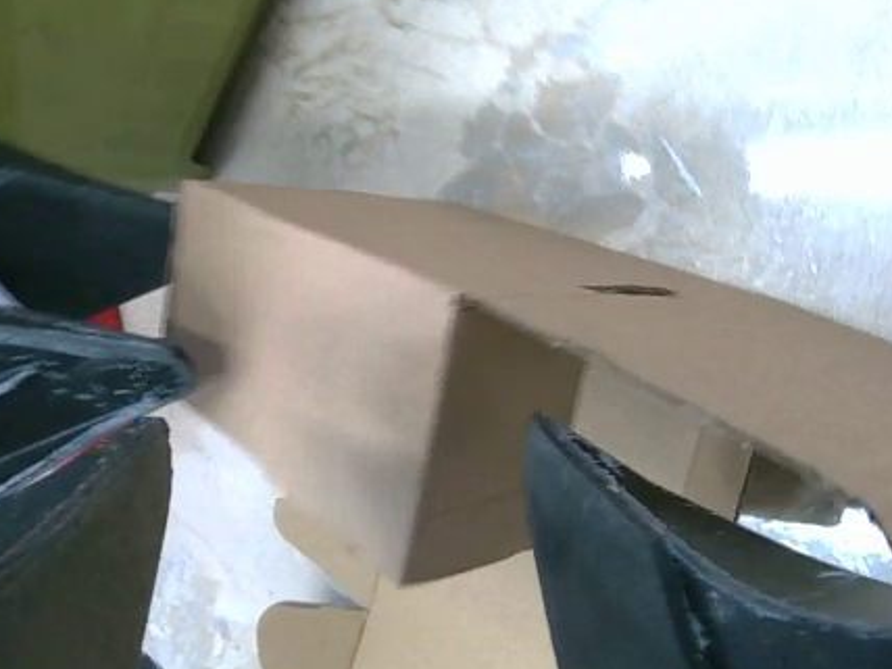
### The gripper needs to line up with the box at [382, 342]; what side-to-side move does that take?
Roughly 0.7cm right.

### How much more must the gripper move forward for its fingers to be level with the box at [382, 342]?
1.6cm from the fingertips.

